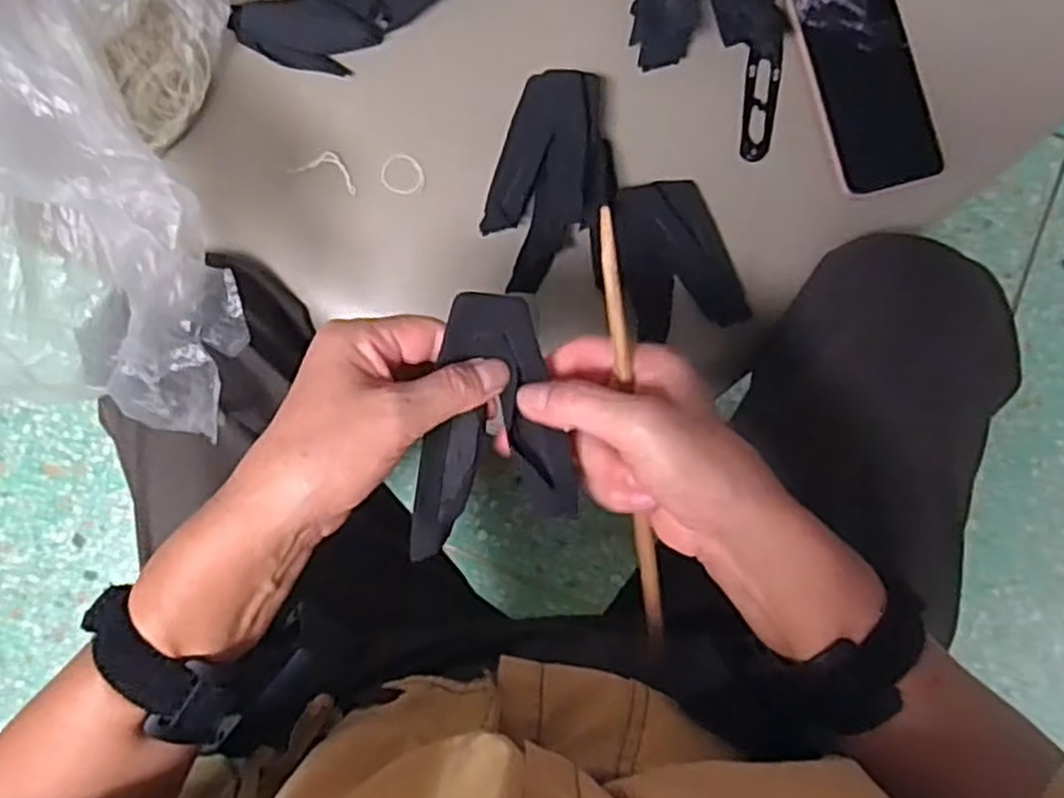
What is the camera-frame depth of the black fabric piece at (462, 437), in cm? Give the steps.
Edges: (521, 296), (413, 561)
Real size across the line of sight ≈ 12.7 cm
Apparent size = √((521 - 413)² + (561 - 296)²) = 286 px
Focal length ≈ 780 px
Depth = focal length · real size / apparent size = 780 · 12.7 / 286 = 34.6 cm
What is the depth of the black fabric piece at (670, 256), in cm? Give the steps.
Edges: (626, 187), (664, 343)
Real size across the line of sight ≈ 11.0 cm
Apparent size = √((664 - 626)² + (343 - 187)²) = 161 px
Depth = focal length · real size / apparent size = 780 · 11.0 / 161 = 53.3 cm
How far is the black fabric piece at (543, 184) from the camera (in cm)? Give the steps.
Edges: (591, 73), (516, 293)
Real size across the line of sight ≈ 15.9 cm
Apparent size = √((591 - 516)² + (293 - 73)²) = 232 px
Depth = focal length · real size / apparent size = 780 · 15.9 / 232 = 53.5 cm
